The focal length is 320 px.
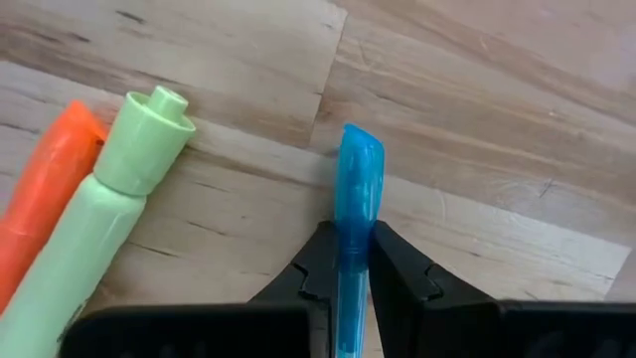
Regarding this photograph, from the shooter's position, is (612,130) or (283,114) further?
(612,130)

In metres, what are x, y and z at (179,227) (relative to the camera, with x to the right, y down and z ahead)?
(-0.046, 0.015, 0.103)

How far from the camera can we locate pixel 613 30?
11.3cm

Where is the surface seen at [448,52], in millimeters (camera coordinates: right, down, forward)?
(41, -42, 105)

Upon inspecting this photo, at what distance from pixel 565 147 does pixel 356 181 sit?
8.7 centimetres

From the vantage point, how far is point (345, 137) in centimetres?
9.8

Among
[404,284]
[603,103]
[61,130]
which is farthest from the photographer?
[603,103]

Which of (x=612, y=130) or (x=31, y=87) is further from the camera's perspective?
(x=612, y=130)

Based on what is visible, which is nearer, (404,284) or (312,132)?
(404,284)

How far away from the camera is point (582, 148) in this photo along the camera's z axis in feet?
0.401

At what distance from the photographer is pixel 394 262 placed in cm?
7.5

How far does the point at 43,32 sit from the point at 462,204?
0.140 m

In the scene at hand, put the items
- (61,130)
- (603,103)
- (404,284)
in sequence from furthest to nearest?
(603,103) → (61,130) → (404,284)

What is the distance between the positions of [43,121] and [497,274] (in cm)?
16.4

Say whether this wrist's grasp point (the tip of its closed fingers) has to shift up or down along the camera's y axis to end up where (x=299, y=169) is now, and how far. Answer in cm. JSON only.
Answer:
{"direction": "up", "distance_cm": 2.2}

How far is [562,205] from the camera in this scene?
12.7cm

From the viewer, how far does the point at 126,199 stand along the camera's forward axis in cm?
8.6

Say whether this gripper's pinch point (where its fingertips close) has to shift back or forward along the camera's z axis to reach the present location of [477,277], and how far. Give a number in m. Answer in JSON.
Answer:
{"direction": "forward", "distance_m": 0.019}

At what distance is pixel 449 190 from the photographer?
0.383 ft

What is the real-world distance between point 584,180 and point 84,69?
177 mm

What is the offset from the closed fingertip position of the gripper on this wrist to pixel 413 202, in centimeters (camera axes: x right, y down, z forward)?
(2.2, -1.1, 0.6)

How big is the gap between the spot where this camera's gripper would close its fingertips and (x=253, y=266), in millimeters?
36

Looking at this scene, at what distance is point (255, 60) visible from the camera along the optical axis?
0.096 metres

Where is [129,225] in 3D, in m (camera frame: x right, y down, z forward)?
(-0.054, 0.013, 0.090)

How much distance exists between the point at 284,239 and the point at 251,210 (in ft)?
0.050

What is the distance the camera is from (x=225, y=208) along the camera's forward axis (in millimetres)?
104
